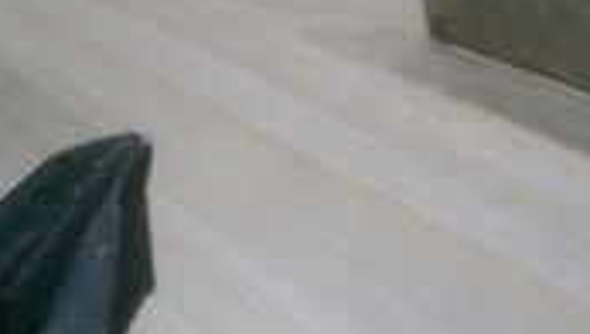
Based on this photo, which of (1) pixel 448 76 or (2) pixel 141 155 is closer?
(2) pixel 141 155

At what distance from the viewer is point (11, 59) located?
38.1 cm

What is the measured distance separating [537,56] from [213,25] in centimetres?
16.1

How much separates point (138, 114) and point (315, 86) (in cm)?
7.7

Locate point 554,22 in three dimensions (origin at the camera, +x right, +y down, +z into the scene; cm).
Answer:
(8.7, -4.9, 24.0)

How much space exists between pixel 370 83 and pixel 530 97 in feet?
0.208

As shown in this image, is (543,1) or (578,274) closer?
(578,274)

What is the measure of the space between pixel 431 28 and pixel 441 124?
52 millimetres

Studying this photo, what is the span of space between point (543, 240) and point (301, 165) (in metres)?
0.091

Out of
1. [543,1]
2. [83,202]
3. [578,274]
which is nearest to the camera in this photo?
[83,202]

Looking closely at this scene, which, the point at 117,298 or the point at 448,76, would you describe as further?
the point at 448,76

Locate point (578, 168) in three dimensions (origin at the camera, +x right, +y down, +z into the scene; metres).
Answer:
(0.092, 0.001, 0.233)

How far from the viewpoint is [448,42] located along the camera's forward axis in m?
0.296

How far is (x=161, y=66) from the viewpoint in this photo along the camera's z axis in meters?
0.341

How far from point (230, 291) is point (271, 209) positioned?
0.111 feet

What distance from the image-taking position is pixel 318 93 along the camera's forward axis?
29.5cm

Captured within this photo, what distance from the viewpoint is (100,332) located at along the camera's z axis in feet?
0.271

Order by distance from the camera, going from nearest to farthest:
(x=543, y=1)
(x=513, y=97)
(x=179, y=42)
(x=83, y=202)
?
1. (x=83, y=202)
2. (x=543, y=1)
3. (x=513, y=97)
4. (x=179, y=42)

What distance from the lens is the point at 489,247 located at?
22.1cm

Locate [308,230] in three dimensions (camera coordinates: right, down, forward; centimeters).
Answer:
(0.5, 2.0, 24.7)

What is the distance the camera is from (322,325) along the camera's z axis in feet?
0.719

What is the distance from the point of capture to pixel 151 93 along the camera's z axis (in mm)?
326

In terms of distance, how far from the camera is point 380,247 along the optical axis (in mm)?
233
